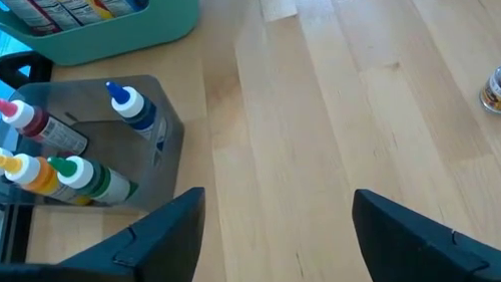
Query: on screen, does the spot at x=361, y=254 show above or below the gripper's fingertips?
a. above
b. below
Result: b
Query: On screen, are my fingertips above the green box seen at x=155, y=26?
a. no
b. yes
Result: a
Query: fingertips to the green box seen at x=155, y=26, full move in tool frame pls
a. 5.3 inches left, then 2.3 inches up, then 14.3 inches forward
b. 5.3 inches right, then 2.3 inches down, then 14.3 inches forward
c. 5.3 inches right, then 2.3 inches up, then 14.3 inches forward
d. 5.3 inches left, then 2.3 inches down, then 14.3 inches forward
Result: a
